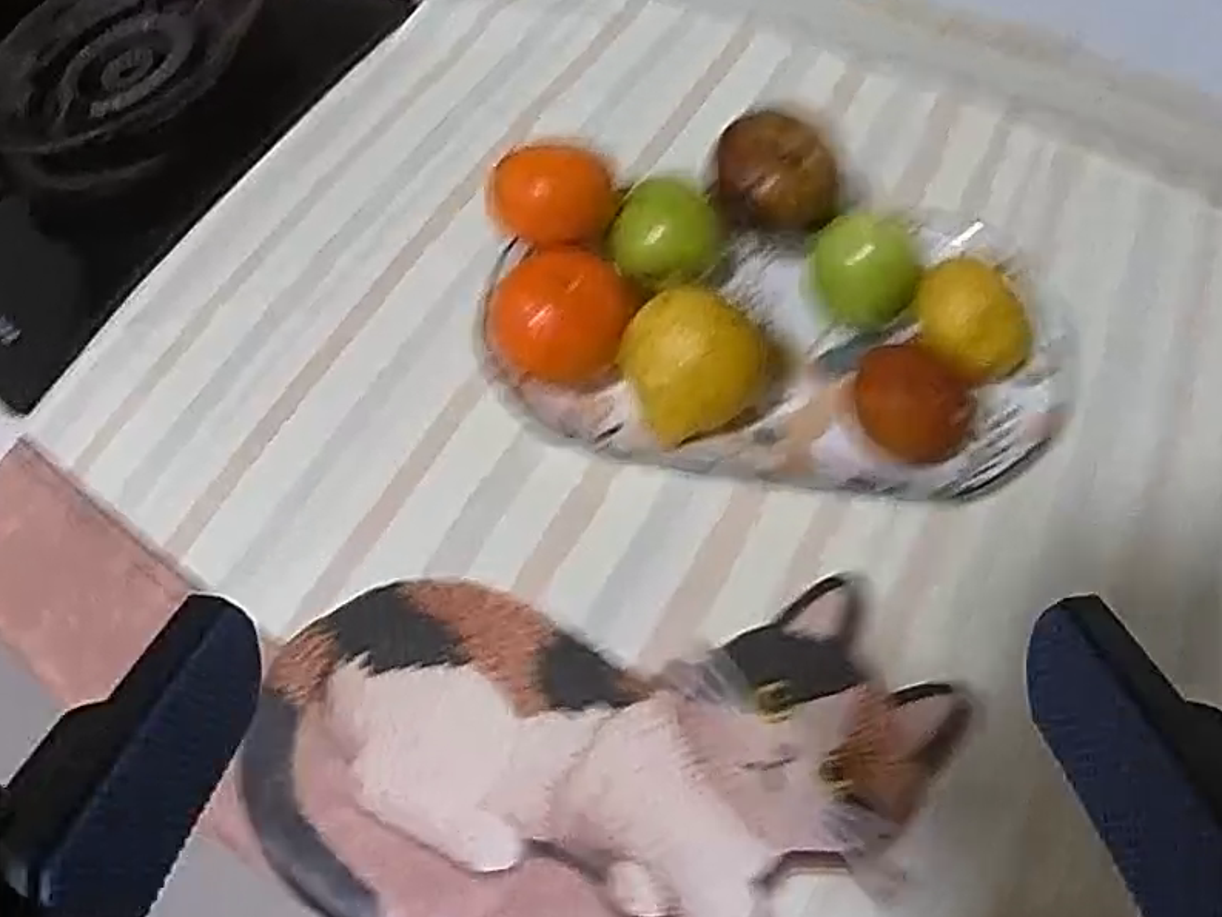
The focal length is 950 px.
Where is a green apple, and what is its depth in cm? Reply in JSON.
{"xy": [866, 262], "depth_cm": 40.7}
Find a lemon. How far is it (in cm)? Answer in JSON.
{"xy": [695, 359], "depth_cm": 38.1}
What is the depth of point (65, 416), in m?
0.45
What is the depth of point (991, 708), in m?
0.34
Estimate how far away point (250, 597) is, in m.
0.39
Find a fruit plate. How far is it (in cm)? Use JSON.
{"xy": [799, 436], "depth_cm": 41.5}
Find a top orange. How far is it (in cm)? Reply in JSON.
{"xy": [550, 193], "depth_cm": 42.3}
